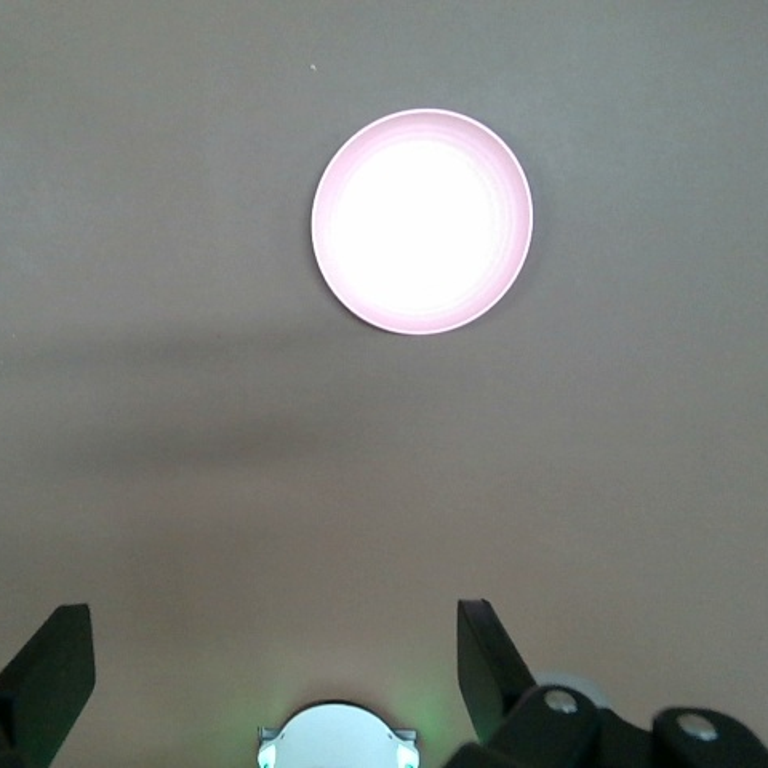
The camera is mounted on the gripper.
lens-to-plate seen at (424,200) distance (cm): 56.4
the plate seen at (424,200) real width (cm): 19.8
